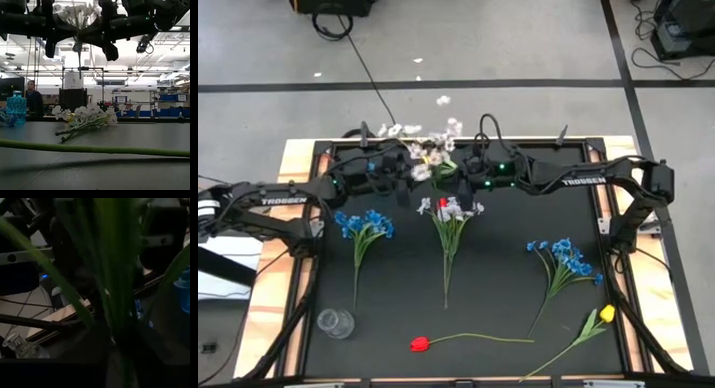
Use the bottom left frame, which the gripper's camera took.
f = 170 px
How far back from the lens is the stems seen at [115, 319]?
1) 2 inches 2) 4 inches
2
